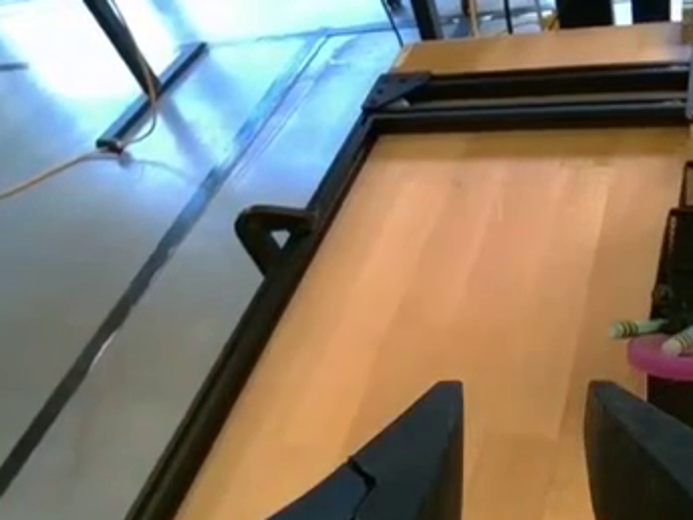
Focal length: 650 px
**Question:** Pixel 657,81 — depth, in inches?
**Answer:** Approximately 22.2 in.

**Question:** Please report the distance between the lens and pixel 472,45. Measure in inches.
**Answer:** Maybe 28.4 in.

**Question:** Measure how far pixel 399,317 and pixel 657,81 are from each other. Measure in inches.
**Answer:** About 12.8 in apart.

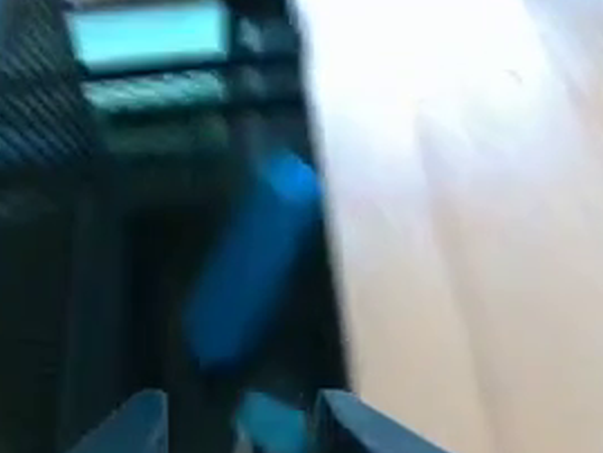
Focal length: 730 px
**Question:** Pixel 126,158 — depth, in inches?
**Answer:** Approximately 7.4 in.

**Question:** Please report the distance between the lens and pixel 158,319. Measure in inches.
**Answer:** Maybe 7.1 in.

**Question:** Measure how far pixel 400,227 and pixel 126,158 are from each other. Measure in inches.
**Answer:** About 3.0 in apart.

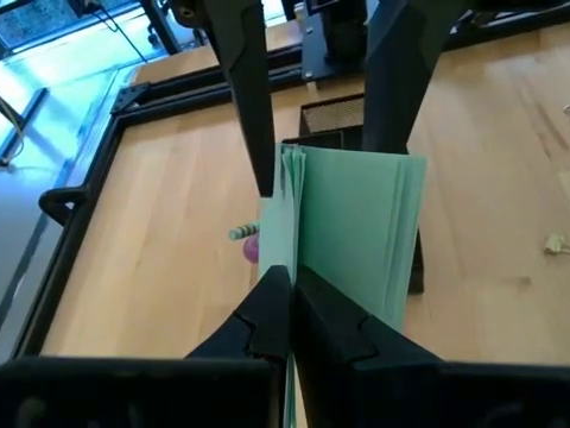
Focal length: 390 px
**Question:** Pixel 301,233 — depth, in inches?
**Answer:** Approximately 4.6 in.

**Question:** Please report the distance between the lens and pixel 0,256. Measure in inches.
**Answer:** Maybe 71.2 in.

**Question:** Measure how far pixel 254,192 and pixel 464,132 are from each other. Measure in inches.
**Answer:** About 9.1 in apart.

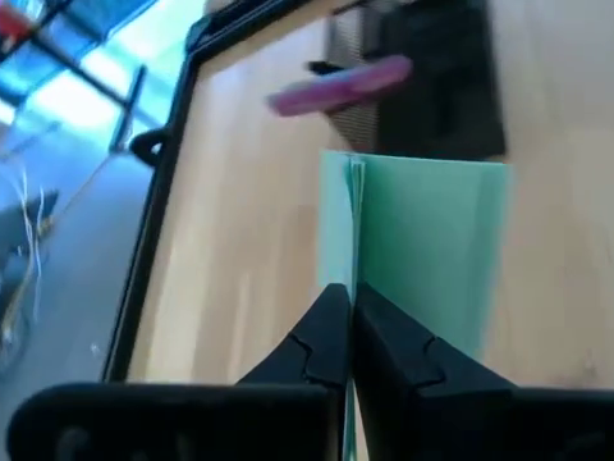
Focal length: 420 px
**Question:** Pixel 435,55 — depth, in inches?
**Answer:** Approximately 13.6 in.

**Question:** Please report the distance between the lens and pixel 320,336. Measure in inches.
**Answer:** Maybe 2.9 in.

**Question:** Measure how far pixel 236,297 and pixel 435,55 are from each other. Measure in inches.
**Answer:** About 10.9 in apart.

